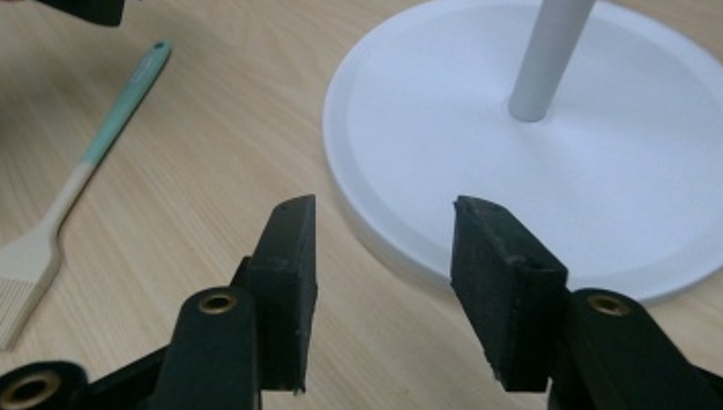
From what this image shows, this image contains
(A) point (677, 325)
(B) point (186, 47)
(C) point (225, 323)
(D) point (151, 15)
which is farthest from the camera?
(D) point (151, 15)

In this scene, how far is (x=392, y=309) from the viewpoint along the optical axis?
184 millimetres

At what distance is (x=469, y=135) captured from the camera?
219 mm

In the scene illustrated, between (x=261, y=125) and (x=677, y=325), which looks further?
(x=261, y=125)

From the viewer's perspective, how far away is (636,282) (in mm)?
172

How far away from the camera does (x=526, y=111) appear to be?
8.55 inches

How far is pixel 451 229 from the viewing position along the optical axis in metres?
0.192

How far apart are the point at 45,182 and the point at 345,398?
19.8 cm

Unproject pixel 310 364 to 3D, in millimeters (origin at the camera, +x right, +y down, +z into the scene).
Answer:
(-20, 63, 174)

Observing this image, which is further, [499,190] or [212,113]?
[212,113]

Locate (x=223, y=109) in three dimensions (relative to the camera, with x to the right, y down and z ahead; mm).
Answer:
(-81, -56, 255)

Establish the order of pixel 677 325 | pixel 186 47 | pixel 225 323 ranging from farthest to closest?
pixel 186 47
pixel 677 325
pixel 225 323

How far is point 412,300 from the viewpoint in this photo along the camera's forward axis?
18.6 centimetres

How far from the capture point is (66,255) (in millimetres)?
208

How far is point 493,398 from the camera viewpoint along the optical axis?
16.4 centimetres

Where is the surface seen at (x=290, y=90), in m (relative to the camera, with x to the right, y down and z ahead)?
(-0.042, -0.067, 0.260)

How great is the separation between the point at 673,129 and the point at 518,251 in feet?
0.613

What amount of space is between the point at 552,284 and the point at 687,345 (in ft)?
0.458

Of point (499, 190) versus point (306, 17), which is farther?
point (306, 17)

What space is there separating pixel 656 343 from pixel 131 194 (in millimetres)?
230

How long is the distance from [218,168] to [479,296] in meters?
0.177

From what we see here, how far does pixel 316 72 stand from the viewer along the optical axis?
268 millimetres

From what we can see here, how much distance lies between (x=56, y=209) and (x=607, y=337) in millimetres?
246
